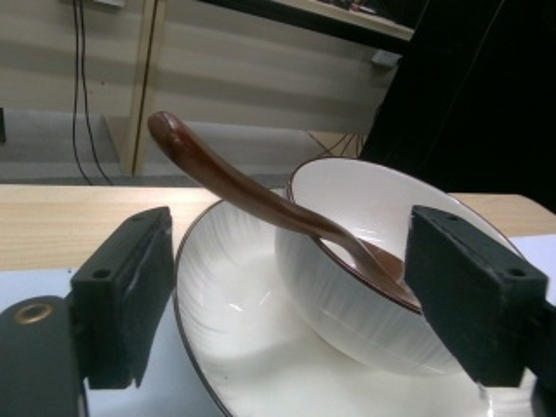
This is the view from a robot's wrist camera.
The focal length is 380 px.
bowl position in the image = (x=351, y=304)
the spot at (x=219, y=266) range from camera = 193 mm.
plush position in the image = Not in view.
